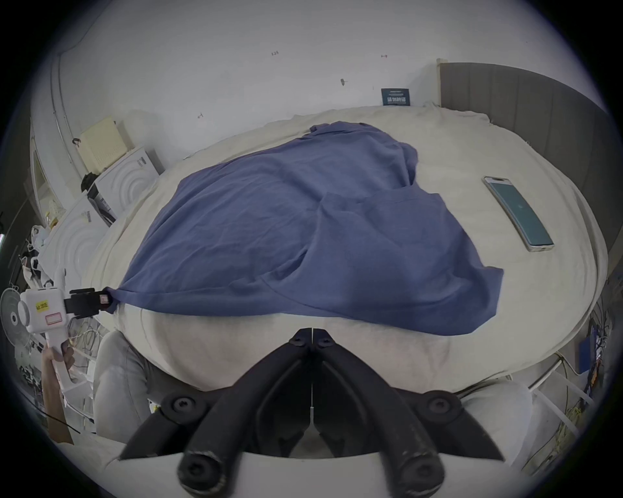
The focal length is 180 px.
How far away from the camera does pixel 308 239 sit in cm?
21.0

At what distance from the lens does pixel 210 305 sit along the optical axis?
176mm

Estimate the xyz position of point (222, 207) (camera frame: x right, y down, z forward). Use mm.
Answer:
(-165, -77, 313)

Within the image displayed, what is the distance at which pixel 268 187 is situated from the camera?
31.9 centimetres

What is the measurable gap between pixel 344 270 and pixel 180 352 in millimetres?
204

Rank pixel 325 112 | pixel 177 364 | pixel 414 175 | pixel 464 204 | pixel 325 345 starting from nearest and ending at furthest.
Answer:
1. pixel 325 345
2. pixel 177 364
3. pixel 464 204
4. pixel 414 175
5. pixel 325 112

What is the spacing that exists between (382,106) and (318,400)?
117.5cm

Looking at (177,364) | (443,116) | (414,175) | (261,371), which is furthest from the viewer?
(443,116)

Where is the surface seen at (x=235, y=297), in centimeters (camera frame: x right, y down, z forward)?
(-7.7, 4.9, 17.3)

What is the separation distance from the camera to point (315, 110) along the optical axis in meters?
0.906

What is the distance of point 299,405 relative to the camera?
72 millimetres

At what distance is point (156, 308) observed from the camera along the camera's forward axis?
19.1 centimetres

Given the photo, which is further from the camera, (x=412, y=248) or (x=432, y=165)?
(x=432, y=165)

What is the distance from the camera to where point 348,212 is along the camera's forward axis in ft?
0.636

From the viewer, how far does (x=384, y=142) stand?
32.6 centimetres

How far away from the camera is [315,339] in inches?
3.54

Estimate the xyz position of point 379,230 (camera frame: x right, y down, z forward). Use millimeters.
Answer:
(68, -19, 175)

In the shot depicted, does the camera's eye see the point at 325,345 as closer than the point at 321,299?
Yes

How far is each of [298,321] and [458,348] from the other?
14.4 centimetres

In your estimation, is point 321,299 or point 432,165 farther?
point 432,165

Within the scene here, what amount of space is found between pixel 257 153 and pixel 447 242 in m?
0.489

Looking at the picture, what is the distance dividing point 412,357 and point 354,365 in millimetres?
87

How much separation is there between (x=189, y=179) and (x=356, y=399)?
26.06 inches
